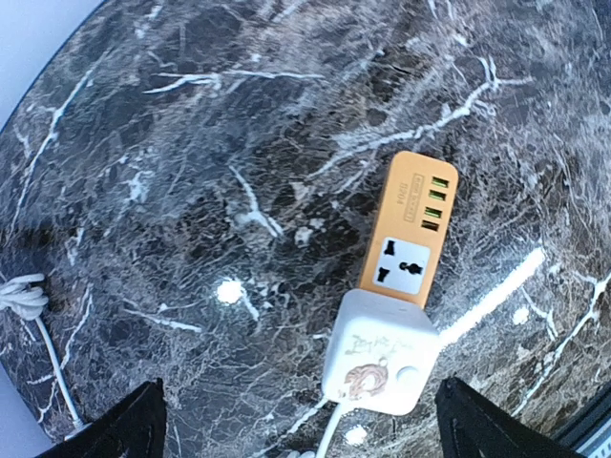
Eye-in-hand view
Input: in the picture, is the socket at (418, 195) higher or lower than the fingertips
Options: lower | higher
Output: higher
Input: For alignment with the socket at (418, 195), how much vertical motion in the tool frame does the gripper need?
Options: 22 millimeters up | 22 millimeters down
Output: 22 millimeters up
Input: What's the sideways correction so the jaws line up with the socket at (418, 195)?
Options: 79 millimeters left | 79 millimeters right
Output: 79 millimeters right
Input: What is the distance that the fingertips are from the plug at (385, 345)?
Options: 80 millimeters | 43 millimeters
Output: 80 millimeters
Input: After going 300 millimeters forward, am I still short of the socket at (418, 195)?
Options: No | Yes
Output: No
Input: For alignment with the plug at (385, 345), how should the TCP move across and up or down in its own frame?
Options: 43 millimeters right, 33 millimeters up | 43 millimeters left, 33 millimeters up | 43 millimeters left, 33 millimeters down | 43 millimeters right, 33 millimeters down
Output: 43 millimeters right, 33 millimeters down
